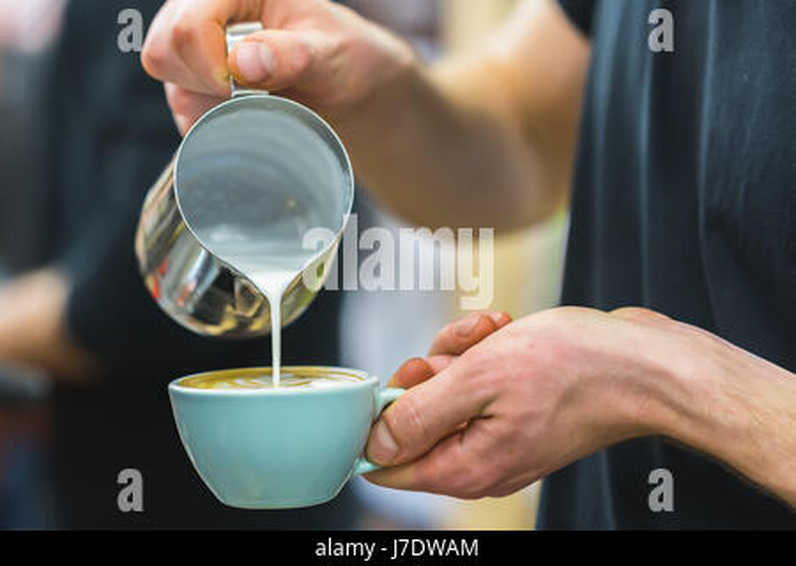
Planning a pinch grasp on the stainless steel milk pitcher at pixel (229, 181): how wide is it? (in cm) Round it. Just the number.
9
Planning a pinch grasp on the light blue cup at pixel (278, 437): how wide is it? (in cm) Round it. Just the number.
8
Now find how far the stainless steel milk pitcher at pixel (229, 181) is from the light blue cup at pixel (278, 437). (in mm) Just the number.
141
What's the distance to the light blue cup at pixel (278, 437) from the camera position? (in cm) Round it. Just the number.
65
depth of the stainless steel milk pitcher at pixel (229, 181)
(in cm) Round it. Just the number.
72
